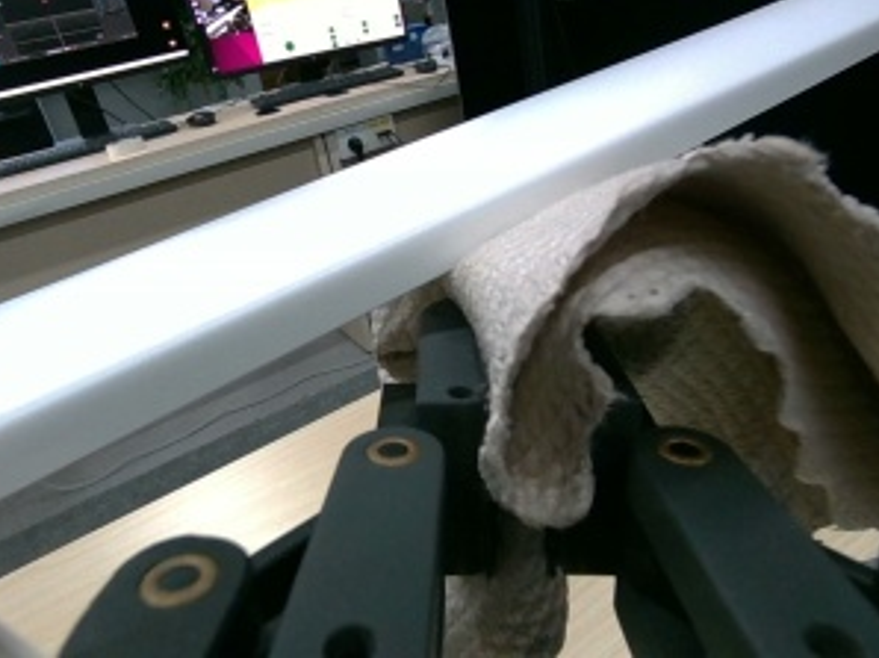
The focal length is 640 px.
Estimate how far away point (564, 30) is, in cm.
141.8
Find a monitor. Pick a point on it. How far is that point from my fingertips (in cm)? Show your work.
Where the fingertips would meet: at (501, 347), depth ~ 11.4 cm
Monitor: at (284, 4), depth ~ 185.0 cm
Forward = object depth - fingertip depth = 185.0 - 11.4 = 173.6 cm
Right of the fingertips ~ -48.2 cm
Down from the fingertips ~ -88.1 cm
Distance = sqrt(forward**2 + right**2 + down**2) = sqrt(173.6**2 + (-48.2)**2 + (-88.1)**2) = 200.6 cm
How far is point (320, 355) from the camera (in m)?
2.052
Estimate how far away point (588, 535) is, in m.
0.079
